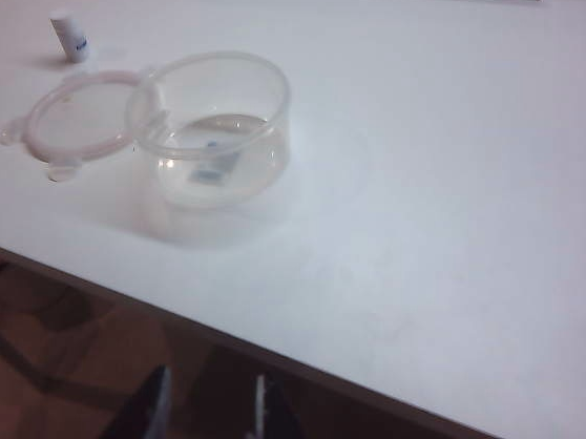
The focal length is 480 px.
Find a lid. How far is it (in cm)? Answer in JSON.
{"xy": [76, 126], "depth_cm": 56.3}
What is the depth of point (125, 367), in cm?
117.3
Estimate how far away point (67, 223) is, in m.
0.46
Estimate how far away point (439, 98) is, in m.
0.51
